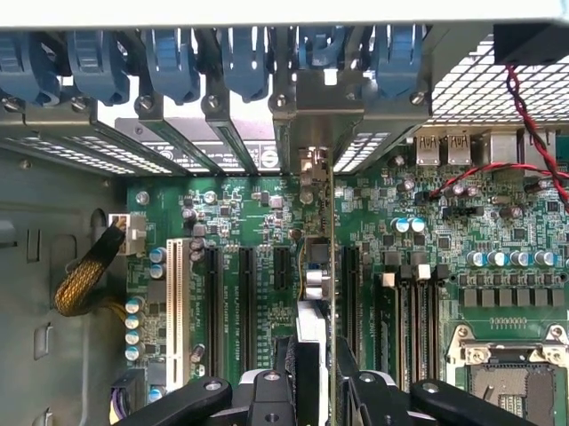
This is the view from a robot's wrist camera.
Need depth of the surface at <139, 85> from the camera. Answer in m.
0.10
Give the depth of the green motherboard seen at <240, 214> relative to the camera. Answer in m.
0.21
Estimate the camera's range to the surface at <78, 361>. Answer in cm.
18
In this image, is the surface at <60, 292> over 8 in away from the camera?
no
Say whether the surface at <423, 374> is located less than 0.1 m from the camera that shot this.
no
